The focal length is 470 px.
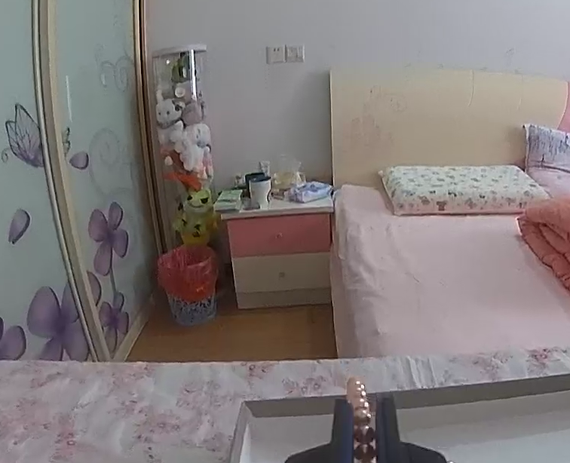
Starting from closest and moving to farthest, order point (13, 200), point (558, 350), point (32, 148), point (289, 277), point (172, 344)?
point (558, 350), point (13, 200), point (32, 148), point (172, 344), point (289, 277)

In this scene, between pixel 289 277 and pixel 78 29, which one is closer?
pixel 78 29

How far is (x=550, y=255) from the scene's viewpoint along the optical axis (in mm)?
1231

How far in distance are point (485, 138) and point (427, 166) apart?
0.315 m

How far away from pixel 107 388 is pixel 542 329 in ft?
3.083

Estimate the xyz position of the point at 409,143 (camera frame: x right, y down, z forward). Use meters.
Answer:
(0.562, -0.416, 2.063)

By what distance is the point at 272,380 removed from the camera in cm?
36.9

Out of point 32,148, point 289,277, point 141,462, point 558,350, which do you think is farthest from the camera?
point 289,277

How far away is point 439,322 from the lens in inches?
39.60

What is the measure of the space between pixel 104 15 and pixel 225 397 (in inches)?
70.56

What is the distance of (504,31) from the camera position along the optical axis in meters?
1.937

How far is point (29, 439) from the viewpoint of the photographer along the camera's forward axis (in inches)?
12.14

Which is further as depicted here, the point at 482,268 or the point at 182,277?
the point at 182,277

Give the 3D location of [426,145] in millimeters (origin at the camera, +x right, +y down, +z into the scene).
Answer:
(640, -410, 2059)

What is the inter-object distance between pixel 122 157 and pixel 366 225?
1074mm

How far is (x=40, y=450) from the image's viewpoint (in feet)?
0.973

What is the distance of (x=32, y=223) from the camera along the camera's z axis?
125.1 cm

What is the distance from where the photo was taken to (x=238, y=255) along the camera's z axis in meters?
1.977

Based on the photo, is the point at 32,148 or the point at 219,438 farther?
the point at 32,148

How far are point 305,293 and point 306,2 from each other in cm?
134.0

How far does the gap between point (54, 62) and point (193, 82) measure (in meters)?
0.742

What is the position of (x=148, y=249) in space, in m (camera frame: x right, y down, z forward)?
(-0.656, 0.073, 2.163)

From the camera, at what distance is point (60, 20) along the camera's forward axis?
131.9cm
